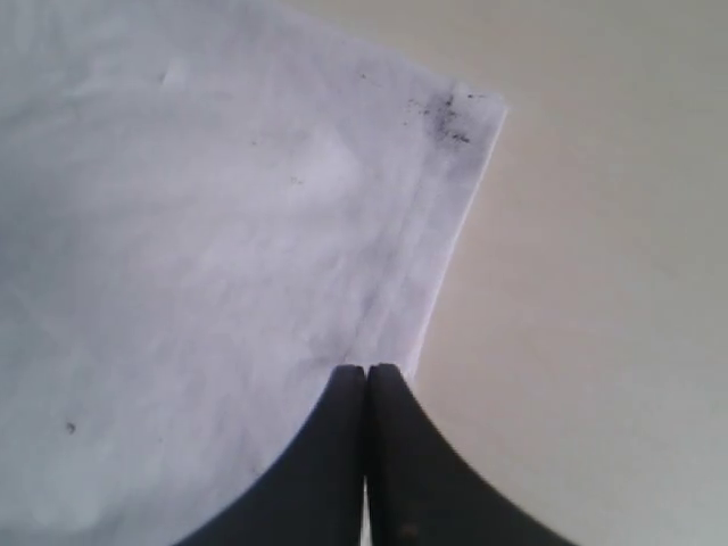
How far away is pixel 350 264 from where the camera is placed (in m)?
0.196

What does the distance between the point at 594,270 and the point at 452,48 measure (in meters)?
0.099

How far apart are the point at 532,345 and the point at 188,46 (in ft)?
0.533

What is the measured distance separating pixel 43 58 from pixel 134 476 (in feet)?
0.471

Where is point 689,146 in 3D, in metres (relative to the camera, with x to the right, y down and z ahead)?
(0.127, -0.041, 0.219)

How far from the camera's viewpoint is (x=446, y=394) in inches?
7.54

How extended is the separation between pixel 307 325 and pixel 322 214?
3.9 centimetres

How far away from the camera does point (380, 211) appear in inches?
7.89

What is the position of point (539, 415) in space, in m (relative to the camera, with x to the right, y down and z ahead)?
(0.061, 0.056, 0.194)

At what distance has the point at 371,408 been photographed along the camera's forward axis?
0.318 ft

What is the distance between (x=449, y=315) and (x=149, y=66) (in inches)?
5.42

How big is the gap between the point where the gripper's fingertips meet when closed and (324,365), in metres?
0.070

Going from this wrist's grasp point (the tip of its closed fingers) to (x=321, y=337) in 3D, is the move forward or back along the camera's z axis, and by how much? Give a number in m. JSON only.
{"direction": "forward", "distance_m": 0.070}

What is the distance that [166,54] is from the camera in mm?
201

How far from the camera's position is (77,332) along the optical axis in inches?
7.18

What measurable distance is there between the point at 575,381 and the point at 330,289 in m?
0.091

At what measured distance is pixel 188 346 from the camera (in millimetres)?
185

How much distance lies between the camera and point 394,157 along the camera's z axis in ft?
0.673

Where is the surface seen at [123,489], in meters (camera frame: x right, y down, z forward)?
(-0.074, 0.074, 0.176)

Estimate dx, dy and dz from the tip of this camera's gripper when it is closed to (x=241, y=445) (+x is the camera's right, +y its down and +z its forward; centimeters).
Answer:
(-4.0, 2.8, 6.2)

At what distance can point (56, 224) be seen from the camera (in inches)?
7.36

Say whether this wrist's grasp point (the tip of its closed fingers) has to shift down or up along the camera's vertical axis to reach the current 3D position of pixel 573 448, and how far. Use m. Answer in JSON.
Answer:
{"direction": "down", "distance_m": 0.033}
